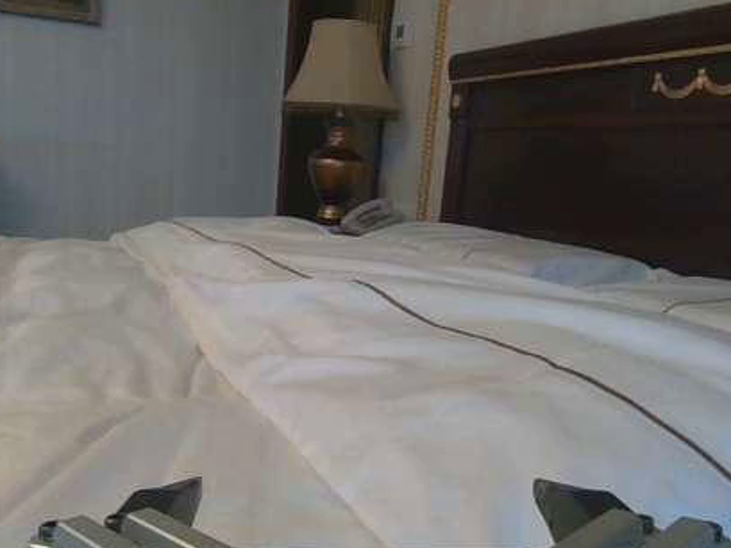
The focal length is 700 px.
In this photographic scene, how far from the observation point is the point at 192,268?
1063mm

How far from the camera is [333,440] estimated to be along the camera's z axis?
1.564ft

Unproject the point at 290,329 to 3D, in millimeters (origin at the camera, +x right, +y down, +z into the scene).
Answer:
(-75, 56, 696)

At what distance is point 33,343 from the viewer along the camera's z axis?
718 millimetres

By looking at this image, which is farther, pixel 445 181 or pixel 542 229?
pixel 445 181

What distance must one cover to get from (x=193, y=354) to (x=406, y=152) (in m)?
1.872

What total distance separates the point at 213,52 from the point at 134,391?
3.223m

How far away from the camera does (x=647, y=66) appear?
1.573 metres

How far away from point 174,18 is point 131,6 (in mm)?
205

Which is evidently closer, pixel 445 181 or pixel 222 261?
pixel 222 261

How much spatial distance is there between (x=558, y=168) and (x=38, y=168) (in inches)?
99.47

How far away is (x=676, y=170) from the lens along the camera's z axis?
150.8 cm

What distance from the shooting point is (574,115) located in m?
1.777

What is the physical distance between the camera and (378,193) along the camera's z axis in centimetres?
277.2

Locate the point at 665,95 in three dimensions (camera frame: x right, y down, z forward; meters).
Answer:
(0.633, -0.375, 1.534)

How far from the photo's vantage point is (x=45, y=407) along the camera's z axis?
57.8 cm

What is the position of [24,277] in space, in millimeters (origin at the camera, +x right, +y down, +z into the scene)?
(-522, 6, 1048)

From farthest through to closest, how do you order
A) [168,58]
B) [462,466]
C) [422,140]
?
[168,58] > [422,140] > [462,466]

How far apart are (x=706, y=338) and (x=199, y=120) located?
338.7 cm

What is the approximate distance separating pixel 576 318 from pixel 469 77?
1710 mm

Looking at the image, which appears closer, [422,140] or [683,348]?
[683,348]

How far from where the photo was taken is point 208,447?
0.504 metres

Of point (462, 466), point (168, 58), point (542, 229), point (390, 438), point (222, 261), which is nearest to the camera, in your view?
point (462, 466)
